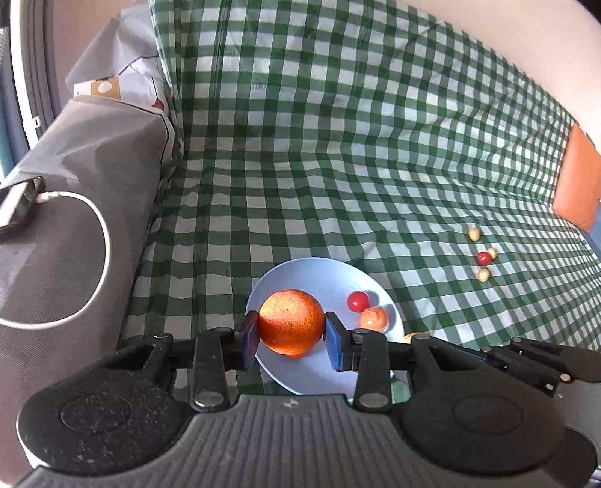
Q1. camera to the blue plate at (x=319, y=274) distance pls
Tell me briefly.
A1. 14.5 inches.

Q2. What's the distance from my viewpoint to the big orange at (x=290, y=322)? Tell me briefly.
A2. It's about 5.1 inches away.

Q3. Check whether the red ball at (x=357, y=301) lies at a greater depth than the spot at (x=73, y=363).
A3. yes

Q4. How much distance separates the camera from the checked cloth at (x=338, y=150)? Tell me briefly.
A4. Roughly 23.1 inches from the viewpoint.

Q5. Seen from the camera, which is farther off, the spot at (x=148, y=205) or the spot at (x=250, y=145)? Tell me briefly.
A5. Probably the spot at (x=250, y=145).

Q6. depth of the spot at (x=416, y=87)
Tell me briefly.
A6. Depth: 20.7 inches.

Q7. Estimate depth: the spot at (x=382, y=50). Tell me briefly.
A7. Roughly 18.4 inches from the viewpoint.

